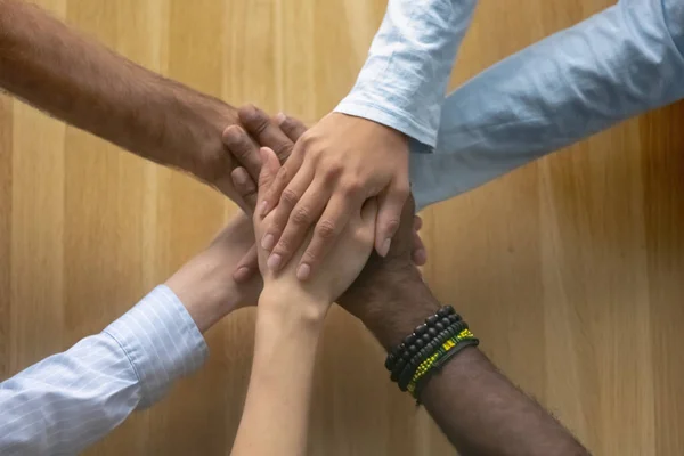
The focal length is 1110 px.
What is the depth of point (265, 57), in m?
1.085
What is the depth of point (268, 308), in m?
0.925
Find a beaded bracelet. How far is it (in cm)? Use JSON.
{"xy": [428, 350], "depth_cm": 91.1}
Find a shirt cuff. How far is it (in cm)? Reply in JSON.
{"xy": [160, 342], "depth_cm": 94.9}
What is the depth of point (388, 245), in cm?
94.0
